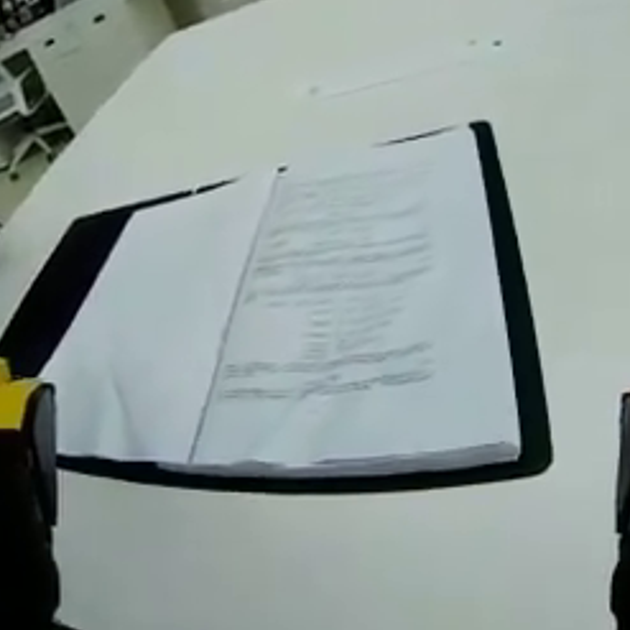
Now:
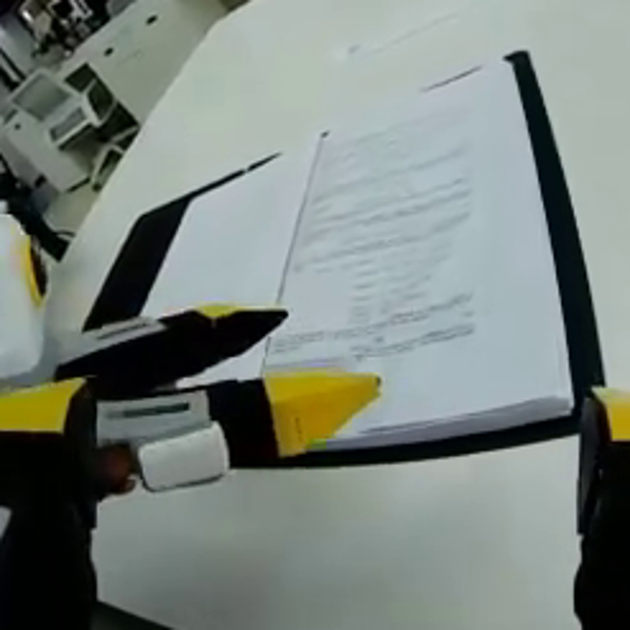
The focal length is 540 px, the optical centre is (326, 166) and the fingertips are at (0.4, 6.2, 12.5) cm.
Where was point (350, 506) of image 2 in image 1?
[304, 532]
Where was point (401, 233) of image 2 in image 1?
[359, 278]
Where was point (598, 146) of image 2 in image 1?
[552, 221]
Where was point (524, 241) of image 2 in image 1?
[478, 300]
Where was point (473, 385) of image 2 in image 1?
[426, 427]
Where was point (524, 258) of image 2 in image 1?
[478, 316]
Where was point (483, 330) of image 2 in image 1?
[438, 378]
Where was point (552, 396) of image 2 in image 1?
[501, 442]
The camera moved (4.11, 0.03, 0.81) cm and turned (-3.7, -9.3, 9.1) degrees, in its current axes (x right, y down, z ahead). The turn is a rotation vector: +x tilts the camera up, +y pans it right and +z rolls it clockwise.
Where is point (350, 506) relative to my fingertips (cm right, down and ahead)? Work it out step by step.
Match in image 1: (304, 532)
Lens distortion: noticeable, but triangulation still works here
Without the rotation = (304, 532) rotated by (3.7, 9.3, -9.1) degrees = (445, 480)
Shift in x = 445 - 350 = 95 px
Pixels from centre = 445 - 326 = 119 px
Depth = (focal length * move right - pixels from centre * move ahead) / shift = (540 * 4.11 - 119 * 0.81) / 95 = (2219.4 - 96.39) / 95 = 2123.01 / 95 = 22.3 cm
Right of the camera ≈ 1.1 cm
Down from the camera ≈ 16.4 cm
From the fingertips = (right, down, depth) - fingertips = (1.1, 16.4, 22.3) - (0.4, 6.2, 12.5) = (0.7, 10.2, 9.8) cm
Would the fingertips close on that exact spot? no
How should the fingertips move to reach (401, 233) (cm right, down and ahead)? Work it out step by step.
Match in image 1: (359, 278)
Lens distortion: small
Without the rotation = (359, 278) rotated by (3.7, 9.3, -9.1) degrees = (462, 231)
Shift in x = 462 - 401 = 61 px
Pixels from centre = 462 - 326 = 136 px
Depth = (focal length * move right - pixels from centre * move ahead) / shift = (540 * 4.11 - 136 * 0.81) / 61 = (2219.4 - 110.16) / 61 = 2109.24 / 61 = 34.6 cm
Right of the camera = (x - centre x) * depth / focal length = (401 - 326) * 34.6 / 540 = 4.8 cm
Down from the camera = (y - centre y) * depth / focal length = (233 - 166) * 34.6 / 540 = 4.3 cm
From the fingertips = (right, down, depth) - fingertips = (4.8, 4.3, 34.6) - (0.4, 6.2, 12.5) = (4.4, -1.9, 22.1) cm
Would the fingertips close on that exact spot? no
